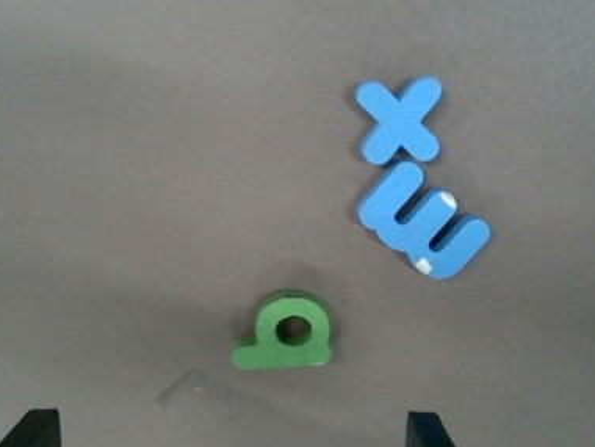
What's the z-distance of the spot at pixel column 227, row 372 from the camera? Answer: ~0.207 meters
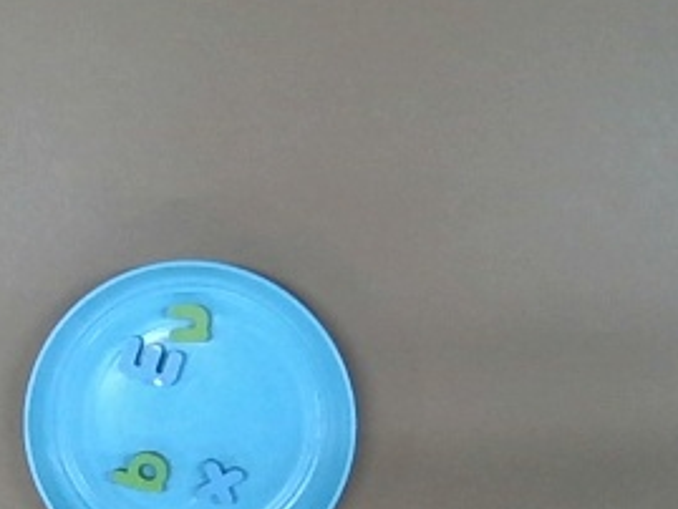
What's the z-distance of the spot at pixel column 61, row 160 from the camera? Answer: ~0.594 meters
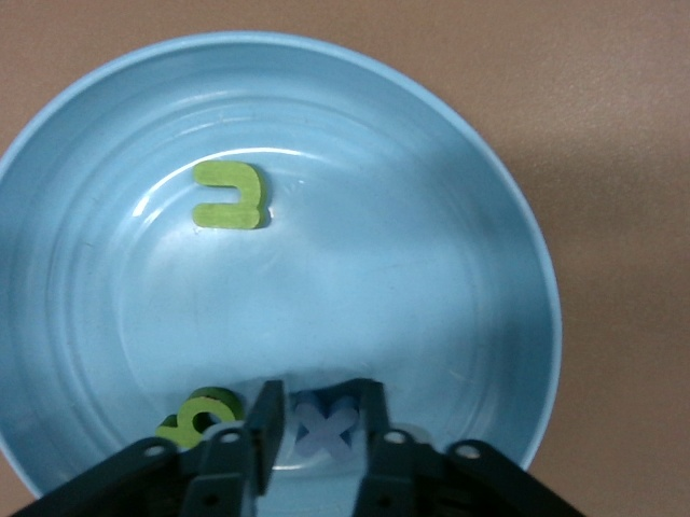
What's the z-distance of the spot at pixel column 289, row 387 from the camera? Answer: ~0.164 meters
